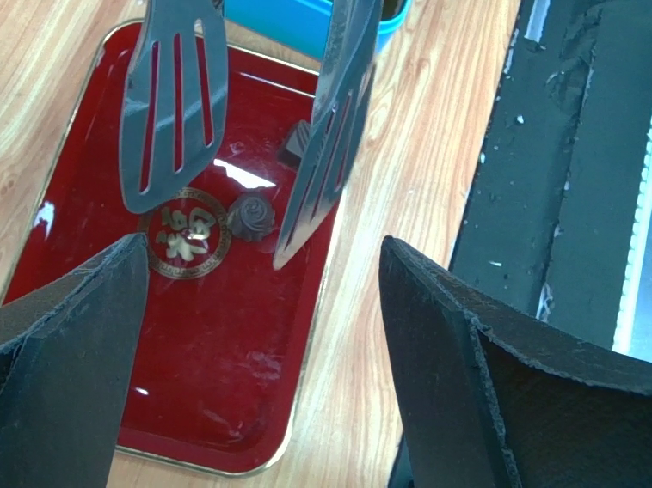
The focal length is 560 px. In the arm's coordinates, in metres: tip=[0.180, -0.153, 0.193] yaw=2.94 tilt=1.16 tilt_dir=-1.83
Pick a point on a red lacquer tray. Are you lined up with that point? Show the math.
Red lacquer tray: at (225, 334)
Going straight down, the gripper lands at: (223, 302)
Gap right in the picture ≈ 0.003 m
Gap up in the picture ≈ -0.018 m
Picture right, in the arm's axes = (cos(yaw), sin(yaw)) = (cos(2.94), sin(2.94)) = (-0.980, 0.200)
Picture up, in the arm's axes = (-sin(yaw), cos(yaw)) = (-0.200, -0.980)
Move = gap right × picture right + gap up × picture up = 0.003 × (-0.980, 0.200) + (-0.018) × (-0.200, -0.980) = (0.001, 0.018) m
Goal = tip + move = (0.180, -0.153) + (0.001, 0.018) = (0.181, -0.135) m
Length of the move = √(0.001² + 0.018²) = 0.018 m
Lined up (within 0.02 m)? 0.018 < 0.02, so yes
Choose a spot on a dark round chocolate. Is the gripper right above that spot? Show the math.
Dark round chocolate: at (252, 220)
Going straight down, the gripper lands at: (223, 302)
Gap right in the picture ≈ 0.015 m
Gap up in the picture ≈ 0.047 m
Picture right, in the arm's axes = (cos(yaw), sin(yaw)) = (cos(2.94), sin(2.94)) = (-0.980, 0.200)
Picture up, in the arm's axes = (-sin(yaw), cos(yaw)) = (-0.200, -0.980)
Move = gap right × picture right + gap up × picture up = 0.015 × (-0.980, 0.200) + 0.047 × (-0.200, -0.980) = (-0.024, -0.043) m
Goal = tip + move = (0.180, -0.153) + (-0.024, -0.043) = (0.156, -0.196) m
Length of the move = √((-0.024)² + (-0.043)²) = 0.049 m
Lined up (within 0.02 m)? 0.049 ≥ 0.02, so no
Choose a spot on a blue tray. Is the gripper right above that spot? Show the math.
Blue tray: at (271, 5)
Going straight down, the gripper lands at: (223, 302)
Gap right in the picture ≈ 0.022 m
Gap up in the picture ≈ 0.178 m
Picture right, in the arm's axes = (cos(yaw), sin(yaw)) = (cos(2.94), sin(2.94)) = (-0.980, 0.200)
Picture up, in the arm's axes = (-sin(yaw), cos(yaw)) = (-0.200, -0.980)
Move = gap right × picture right + gap up × picture up = 0.022 × (-0.980, 0.200) + 0.178 × (-0.200, -0.980) = (-0.057, -0.170) m
Goal = tip + move = (0.180, -0.153) + (-0.057, -0.170) = (0.123, -0.323) m
Length of the move = √((-0.057)² + (-0.170)²) = 0.179 m
Lined up (within 0.02 m)? 0.179 ≥ 0.02, so no
